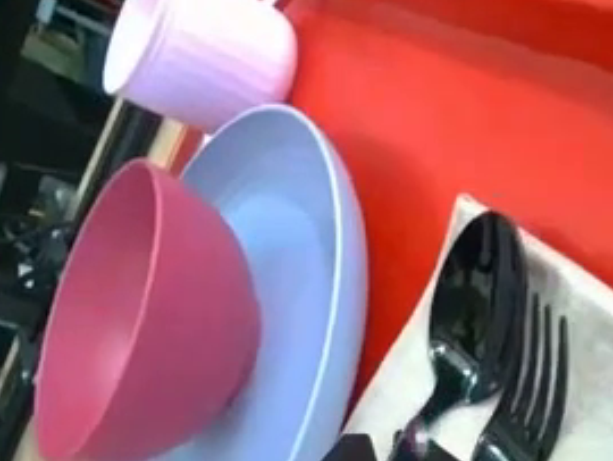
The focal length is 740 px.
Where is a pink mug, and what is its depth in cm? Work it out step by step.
Position in the image: (207, 30)
Edges: (112, 29), (291, 29)
Span in the image = 291 − 112 = 179 px
Actual span ≈ 10.4 cm
Distance = focal length × actual span / span in the image = 740 × 10.4 / 179 = 43.0 cm
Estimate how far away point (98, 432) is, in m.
0.304
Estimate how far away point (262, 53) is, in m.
0.414
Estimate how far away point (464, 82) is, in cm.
30.7
